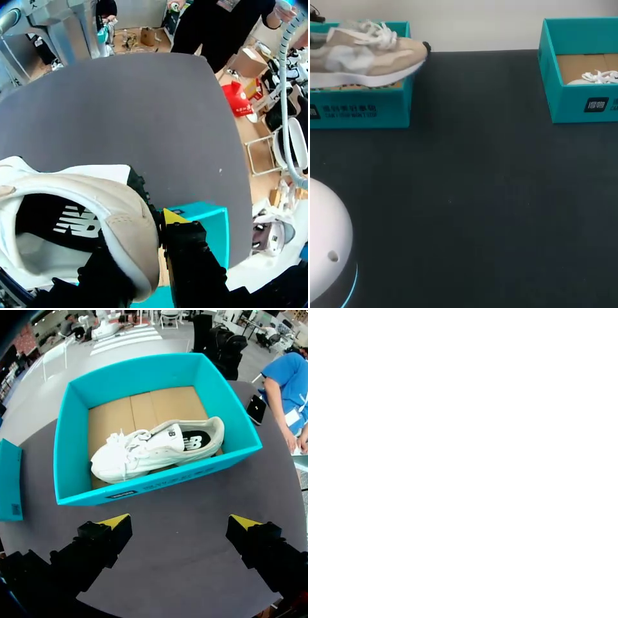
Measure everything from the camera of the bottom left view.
1. How far is the white sneaker at (158, 447) from where the picture was taken? (in m) Answer in a sentence.
The camera is separated from the white sneaker at (158, 447) by 0.217 m.
2. ok so the point at (118, 489) and the point at (272, 466), which one is further away from the camera in this shot
Answer in a sentence.
Of the point at (118, 489) and the point at (272, 466), the more distant from the viewpoint is the point at (272, 466).
3. Tell me the distance from the viewpoint to the point at (263, 434). (in m) Answer in a sentence.
The depth of the point at (263, 434) is 0.336 m.
